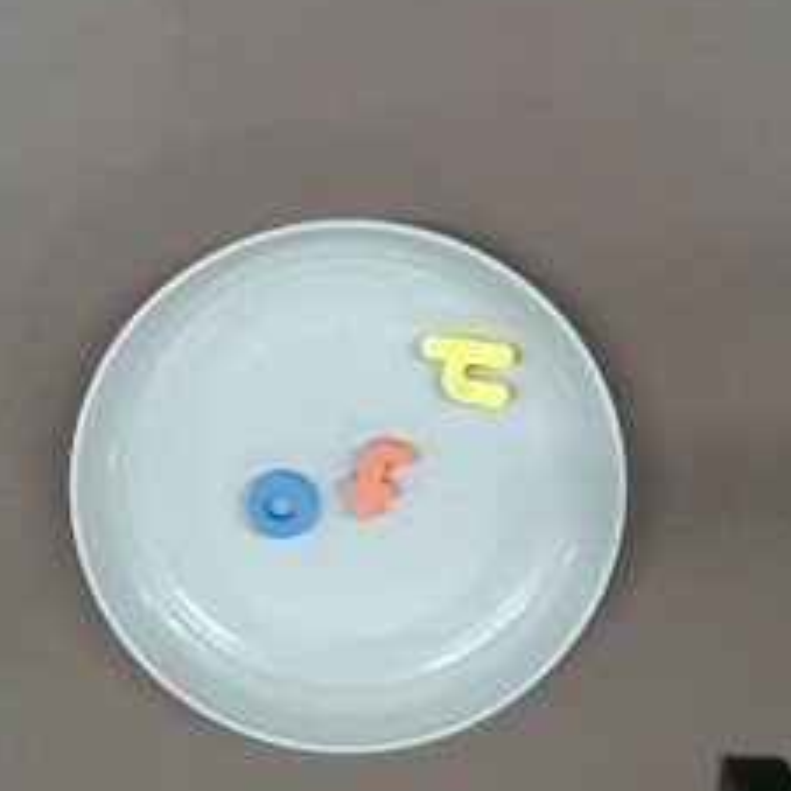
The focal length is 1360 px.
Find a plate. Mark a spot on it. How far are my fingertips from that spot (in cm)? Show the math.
Where the fingertips would meet: at (332, 785), depth ≈ 16.4 cm
Plate: at (348, 453), depth ≈ 50.0 cm
Ahead = object depth − fingertip depth = 50.0 − 16.4 = 33.6 cm
Right of the fingertips ≈ -1.6 cm
Down from the fingertips ≈ 0.0 cm
Distance = √(ahead² + right² + down²) = √(33.6² + (-1.6)² + 0.0²) = 33.6 cm
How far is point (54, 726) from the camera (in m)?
0.522
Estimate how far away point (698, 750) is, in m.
0.527
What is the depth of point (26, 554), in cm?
51.0
